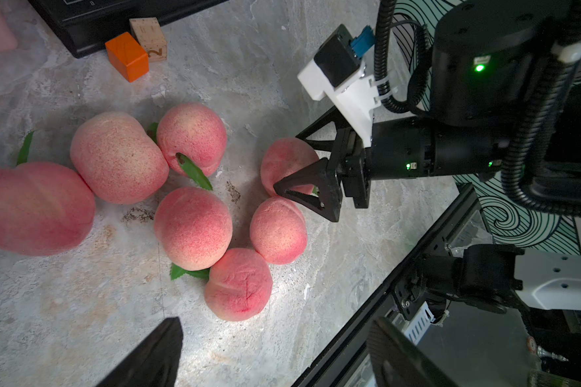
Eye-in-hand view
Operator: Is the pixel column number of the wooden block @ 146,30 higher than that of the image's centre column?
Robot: No
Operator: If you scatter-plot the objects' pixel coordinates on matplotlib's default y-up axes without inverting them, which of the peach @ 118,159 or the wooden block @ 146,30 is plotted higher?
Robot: The peach
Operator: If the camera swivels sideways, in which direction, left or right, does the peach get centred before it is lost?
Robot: Left
